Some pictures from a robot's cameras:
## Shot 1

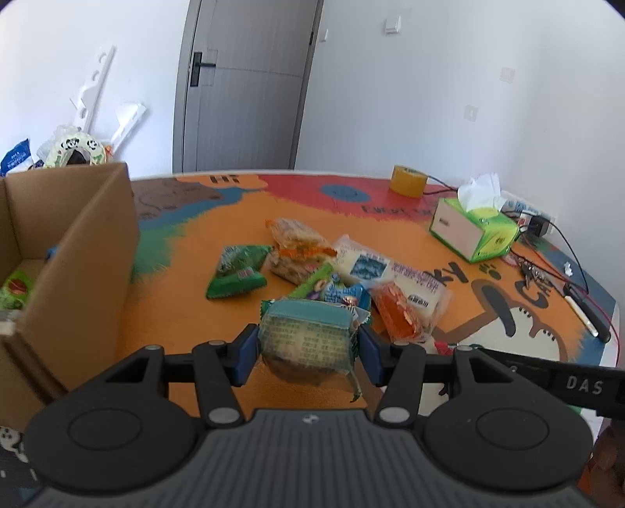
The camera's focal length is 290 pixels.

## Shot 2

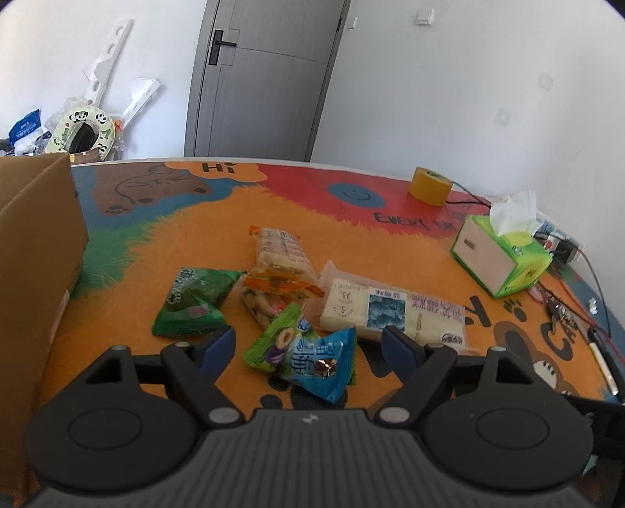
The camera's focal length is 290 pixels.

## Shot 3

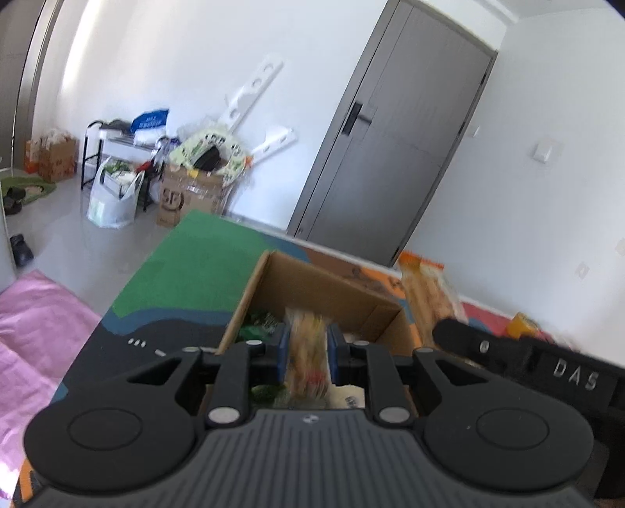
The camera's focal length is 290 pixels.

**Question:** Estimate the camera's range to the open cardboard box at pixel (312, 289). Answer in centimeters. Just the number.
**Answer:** 28.6

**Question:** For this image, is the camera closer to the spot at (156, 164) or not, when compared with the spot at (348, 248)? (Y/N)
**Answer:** Y.

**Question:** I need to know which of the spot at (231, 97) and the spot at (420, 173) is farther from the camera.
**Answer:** spot at (420, 173)

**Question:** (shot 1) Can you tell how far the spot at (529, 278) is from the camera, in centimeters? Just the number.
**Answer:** 36.5

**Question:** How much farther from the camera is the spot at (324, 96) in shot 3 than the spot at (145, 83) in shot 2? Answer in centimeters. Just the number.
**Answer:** 37.7

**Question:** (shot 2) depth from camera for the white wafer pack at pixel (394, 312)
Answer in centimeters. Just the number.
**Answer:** 19.5

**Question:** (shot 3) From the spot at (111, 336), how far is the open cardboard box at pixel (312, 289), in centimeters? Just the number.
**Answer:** 20.9

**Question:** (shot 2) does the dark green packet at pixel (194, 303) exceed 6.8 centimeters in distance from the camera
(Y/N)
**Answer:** Y.

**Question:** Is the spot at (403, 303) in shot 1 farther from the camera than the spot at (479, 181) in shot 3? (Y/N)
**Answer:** N.

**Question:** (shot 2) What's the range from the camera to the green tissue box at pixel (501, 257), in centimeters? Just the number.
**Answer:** 27.6

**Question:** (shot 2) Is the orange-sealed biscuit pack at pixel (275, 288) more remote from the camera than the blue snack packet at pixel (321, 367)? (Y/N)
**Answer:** Y.

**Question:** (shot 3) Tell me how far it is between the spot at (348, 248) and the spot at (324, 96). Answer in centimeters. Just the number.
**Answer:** 109.3

